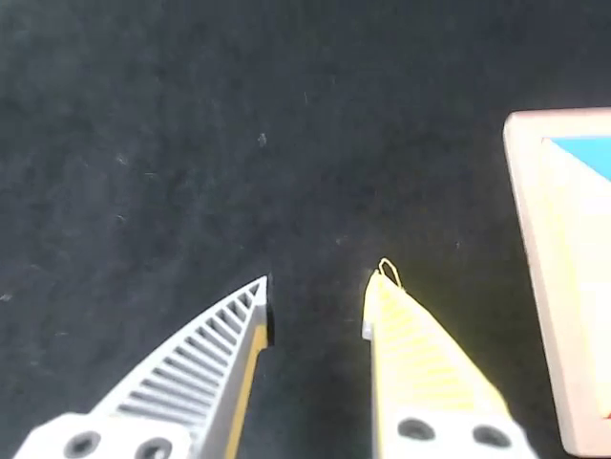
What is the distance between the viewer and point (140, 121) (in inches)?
7.55

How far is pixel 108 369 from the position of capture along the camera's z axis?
0.155 m

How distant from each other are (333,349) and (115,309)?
81 millimetres

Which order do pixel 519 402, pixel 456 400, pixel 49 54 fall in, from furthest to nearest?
pixel 49 54, pixel 519 402, pixel 456 400

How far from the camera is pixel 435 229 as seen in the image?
16.6 centimetres

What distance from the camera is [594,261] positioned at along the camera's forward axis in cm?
15.6

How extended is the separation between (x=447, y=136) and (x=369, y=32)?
0.206ft

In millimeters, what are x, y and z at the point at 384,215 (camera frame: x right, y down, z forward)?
(35, -3, 169)

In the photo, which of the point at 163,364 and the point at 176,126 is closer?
the point at 163,364

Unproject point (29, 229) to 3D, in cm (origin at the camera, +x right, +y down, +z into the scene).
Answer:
(-10.7, 0.2, 17.6)

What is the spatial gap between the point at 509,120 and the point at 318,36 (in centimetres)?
9.2

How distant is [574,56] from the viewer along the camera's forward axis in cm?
18.9

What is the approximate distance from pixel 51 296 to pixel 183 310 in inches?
2.03

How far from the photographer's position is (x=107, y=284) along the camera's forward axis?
0.541ft

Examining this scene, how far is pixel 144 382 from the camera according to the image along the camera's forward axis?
0.284ft

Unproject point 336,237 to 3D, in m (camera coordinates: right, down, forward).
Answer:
(0.016, 0.005, 0.167)

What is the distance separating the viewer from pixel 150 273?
0.166 meters

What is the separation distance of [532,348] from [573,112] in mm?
99

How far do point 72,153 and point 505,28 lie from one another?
0.655ft

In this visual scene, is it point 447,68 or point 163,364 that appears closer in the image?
point 163,364

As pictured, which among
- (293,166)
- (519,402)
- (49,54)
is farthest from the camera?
(49,54)

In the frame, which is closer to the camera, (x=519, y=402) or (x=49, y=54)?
(x=519, y=402)

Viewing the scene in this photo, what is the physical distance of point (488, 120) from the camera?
7.14 inches
